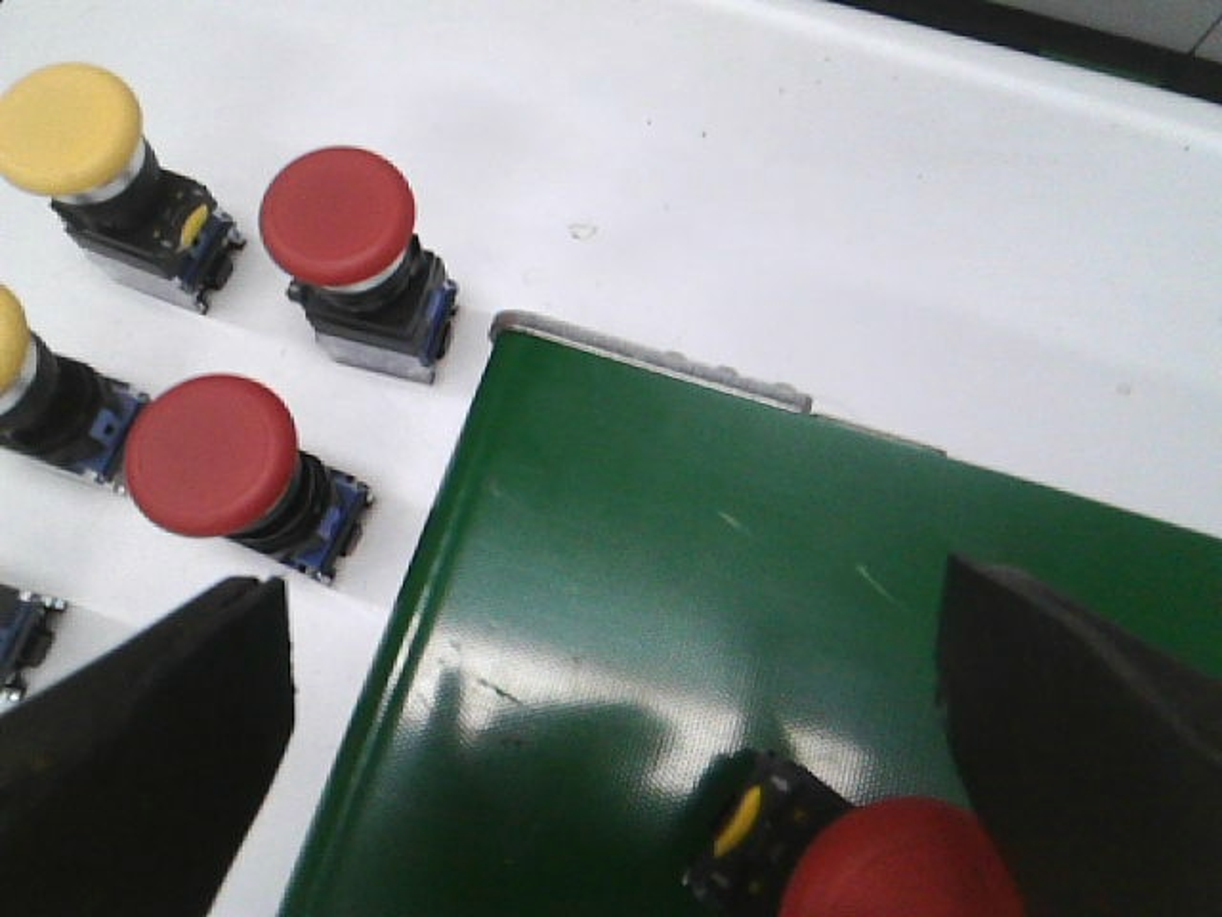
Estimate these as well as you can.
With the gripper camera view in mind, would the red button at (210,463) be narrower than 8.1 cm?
Yes.

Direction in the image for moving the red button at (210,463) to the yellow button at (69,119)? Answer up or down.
up

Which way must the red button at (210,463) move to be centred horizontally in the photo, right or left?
right

